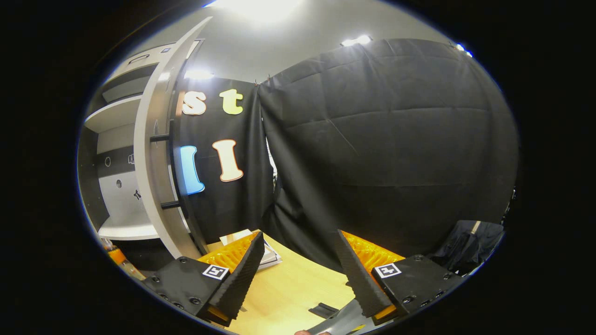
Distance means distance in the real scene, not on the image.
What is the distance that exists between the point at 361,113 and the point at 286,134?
1.665ft

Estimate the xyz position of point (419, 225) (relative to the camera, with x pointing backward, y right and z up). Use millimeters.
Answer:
(-449, 533, -278)

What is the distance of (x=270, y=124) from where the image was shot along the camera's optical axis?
107.2 centimetres

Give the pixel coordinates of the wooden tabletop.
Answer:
(288,293)

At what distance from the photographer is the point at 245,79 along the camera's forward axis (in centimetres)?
111.7

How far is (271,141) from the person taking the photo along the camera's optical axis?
1.070 m

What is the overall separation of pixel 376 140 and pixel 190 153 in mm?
946

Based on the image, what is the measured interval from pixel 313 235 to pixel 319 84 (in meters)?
1.066

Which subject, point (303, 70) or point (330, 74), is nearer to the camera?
point (330, 74)

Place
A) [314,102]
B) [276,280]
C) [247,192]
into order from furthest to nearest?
[247,192]
[314,102]
[276,280]

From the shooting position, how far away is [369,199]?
620mm

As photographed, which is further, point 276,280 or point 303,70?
point 303,70

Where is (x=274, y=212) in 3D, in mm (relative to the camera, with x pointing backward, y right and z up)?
(-1117, -200, -375)

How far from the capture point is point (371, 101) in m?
0.551

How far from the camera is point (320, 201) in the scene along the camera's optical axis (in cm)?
82.2

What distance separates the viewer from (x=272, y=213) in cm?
111.9

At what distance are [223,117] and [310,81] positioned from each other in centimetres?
66.5

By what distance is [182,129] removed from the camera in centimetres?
65.7
